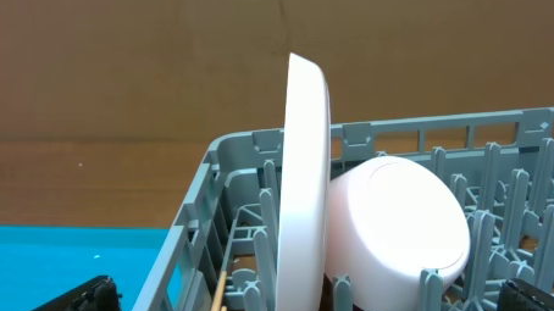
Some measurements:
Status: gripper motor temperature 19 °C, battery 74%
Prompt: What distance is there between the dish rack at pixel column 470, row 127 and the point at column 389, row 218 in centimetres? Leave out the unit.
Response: 19.2

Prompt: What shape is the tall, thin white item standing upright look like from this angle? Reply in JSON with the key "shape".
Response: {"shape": "narrow upright sliver with a gently curved edge"}

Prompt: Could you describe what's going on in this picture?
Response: A grey plastic rack with upright prongs holds a thin white item standing on its edge and a rounded white item lying beside it. There is a bright blue surface at the lower left and a brown background behind. Dark tips, probably parts of a gripper, show at the bottom corners.

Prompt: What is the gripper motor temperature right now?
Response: 19 °C

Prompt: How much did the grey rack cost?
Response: Can't tell from the photo.

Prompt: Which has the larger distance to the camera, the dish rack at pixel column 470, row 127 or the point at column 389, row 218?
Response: dish rack at pixel column 470, row 127

